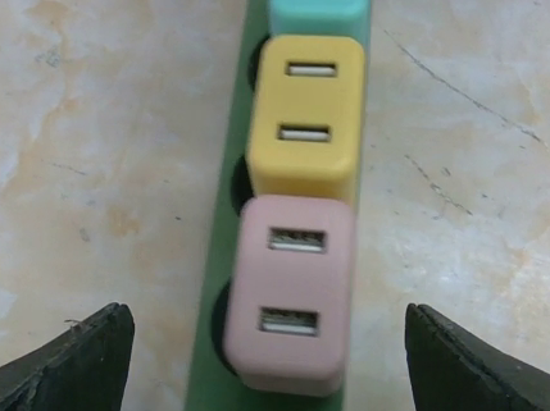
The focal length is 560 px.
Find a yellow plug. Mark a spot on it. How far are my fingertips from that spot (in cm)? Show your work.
Where the fingertips would meet: at (266, 320), depth ≈ 14.9 cm
Yellow plug: at (312, 69), depth ≈ 13.6 cm
Forward = object depth - fingertip depth = 13.6 - 14.9 = -1.3 cm
Right of the fingertips ≈ 1.1 cm
Down from the fingertips ≈ -6.3 cm
Straight-line distance = sqrt(forward^2 + right^2 + down^2) = sqrt((-1.3)^2 + 1.1^2 + (-6.3)^2) = 6.5 cm
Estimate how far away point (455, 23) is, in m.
0.224
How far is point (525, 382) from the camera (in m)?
0.094
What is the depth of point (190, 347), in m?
0.193
